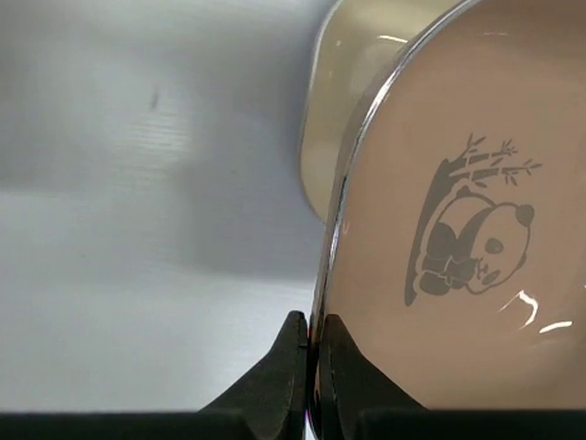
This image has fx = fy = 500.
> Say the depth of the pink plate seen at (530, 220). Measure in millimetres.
177
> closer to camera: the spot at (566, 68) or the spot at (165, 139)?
spot at (566, 68)
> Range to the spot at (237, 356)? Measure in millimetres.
310
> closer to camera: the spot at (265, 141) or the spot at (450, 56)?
spot at (450, 56)
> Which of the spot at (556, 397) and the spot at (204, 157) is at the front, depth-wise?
spot at (556, 397)
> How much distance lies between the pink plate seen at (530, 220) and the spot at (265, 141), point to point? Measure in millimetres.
156
